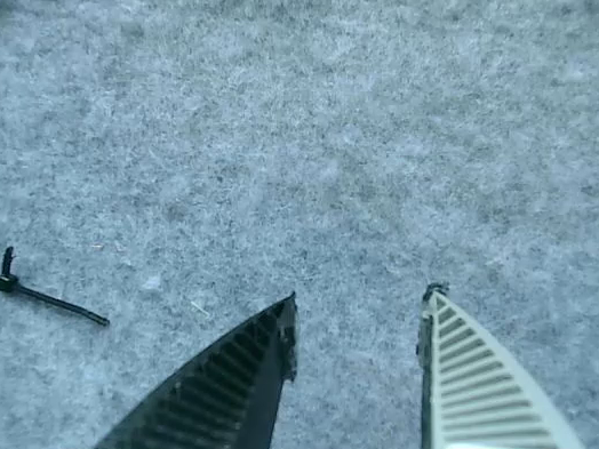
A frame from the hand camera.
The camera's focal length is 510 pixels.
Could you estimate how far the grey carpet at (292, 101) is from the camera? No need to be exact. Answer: 16 cm
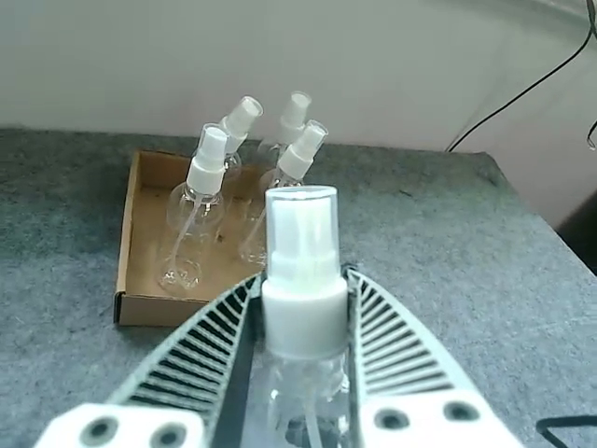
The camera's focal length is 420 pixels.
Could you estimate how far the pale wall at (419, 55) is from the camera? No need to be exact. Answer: 52 cm
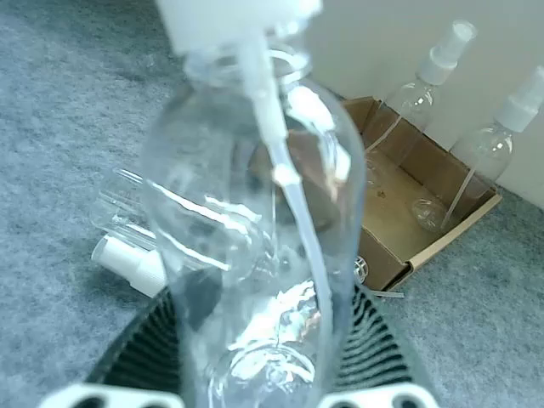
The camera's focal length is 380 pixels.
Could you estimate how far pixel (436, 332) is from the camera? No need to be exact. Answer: 25 cm
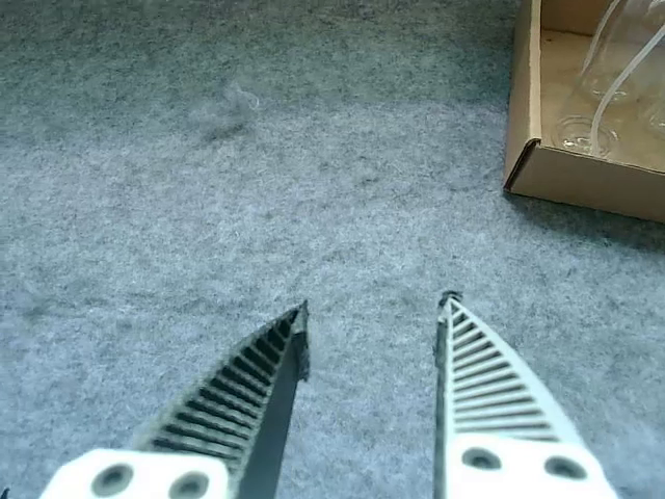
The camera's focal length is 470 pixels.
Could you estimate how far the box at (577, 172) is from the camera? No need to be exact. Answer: 23 cm
